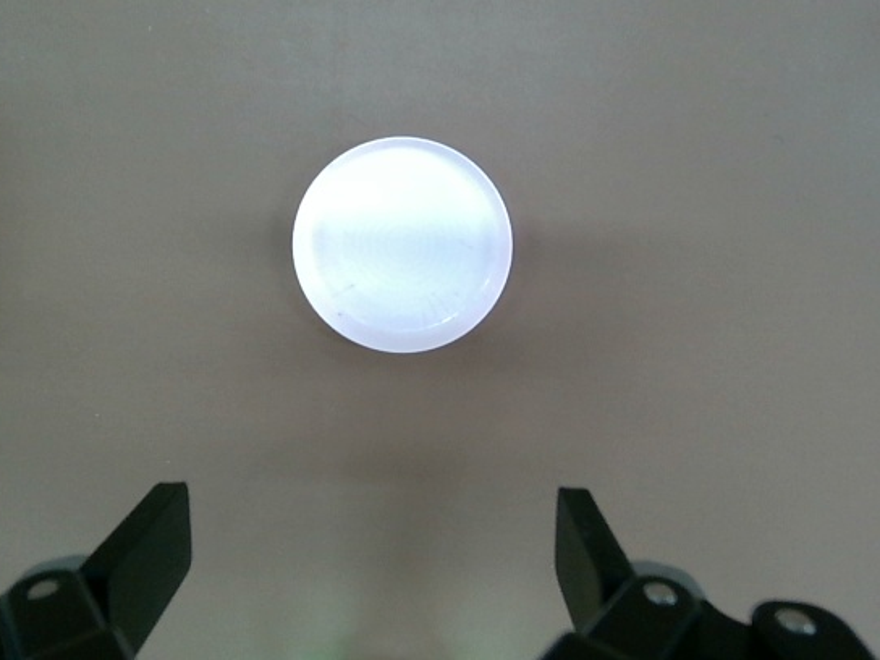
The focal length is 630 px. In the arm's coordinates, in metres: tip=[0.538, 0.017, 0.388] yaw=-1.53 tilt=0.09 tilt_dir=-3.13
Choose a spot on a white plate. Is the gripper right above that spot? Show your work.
White plate: at (403, 245)
Where the gripper would land: (404, 251)
Error right in the image ≈ -0.001 m
Error up in the image ≈ 0.006 m
Image right, in the arm's axes = (cos(yaw), sin(yaw)) = (cos(-1.53), sin(-1.53)) = (0.041, -0.999)
Image up, in the arm's axes = (-sin(yaw), cos(yaw)) = (0.999, 0.041)
Move = error right * image right + error up * image up = -0.001 * (0.041, -0.999) + 0.006 * (0.999, 0.041) = (0.006, 0.001) m
New position = tip + move = (0.538, 0.017) + (0.006, 0.001) = (0.544, 0.018) m
Distance to move = sqrt(0.006^2 + 0.001^2) = 0.006 m
Lined up (within 0.02 m)? 0.006 < 0.02, so yes
